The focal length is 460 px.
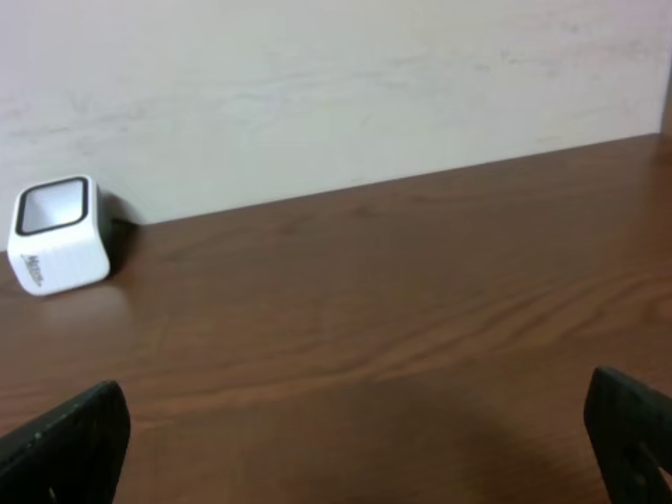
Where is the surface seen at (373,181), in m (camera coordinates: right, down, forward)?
(0.049, -0.093, 0.596)

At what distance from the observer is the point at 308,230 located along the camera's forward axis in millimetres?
522

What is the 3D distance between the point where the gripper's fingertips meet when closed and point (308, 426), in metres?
0.216

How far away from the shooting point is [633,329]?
323 millimetres

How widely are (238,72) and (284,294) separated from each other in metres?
0.267

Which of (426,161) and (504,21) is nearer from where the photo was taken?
(504,21)

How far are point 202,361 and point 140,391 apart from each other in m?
0.048

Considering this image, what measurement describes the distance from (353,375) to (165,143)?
0.375 metres

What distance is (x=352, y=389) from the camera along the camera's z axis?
31.5 centimetres

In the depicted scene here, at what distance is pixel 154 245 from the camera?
1.776 feet

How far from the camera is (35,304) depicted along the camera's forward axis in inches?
18.51

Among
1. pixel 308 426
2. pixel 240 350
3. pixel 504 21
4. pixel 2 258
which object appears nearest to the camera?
pixel 308 426

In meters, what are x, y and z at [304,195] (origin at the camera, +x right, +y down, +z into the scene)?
(-0.041, -0.074, 0.597)

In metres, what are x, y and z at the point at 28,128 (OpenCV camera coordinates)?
(-0.348, -0.141, 0.519)

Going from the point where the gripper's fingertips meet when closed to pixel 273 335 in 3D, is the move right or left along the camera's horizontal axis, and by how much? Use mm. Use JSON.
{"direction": "left", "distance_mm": 53}

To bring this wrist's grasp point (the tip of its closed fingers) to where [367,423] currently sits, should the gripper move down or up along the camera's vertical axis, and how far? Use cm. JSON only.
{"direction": "down", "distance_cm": 7.5}

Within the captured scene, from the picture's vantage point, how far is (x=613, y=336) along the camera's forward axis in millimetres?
320

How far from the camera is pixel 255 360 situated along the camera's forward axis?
1.164ft

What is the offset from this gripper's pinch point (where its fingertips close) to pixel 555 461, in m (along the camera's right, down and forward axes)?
(0.121, 0.083, 0.156)

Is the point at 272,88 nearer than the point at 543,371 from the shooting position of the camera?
No

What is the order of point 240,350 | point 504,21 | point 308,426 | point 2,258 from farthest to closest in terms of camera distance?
point 2,258, point 504,21, point 240,350, point 308,426

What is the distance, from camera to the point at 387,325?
366mm

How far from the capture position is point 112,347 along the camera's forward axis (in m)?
0.392

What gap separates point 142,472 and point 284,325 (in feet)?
0.483

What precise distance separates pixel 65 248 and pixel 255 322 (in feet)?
0.714

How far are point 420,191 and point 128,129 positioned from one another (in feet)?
1.167

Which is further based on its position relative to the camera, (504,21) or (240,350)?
(504,21)
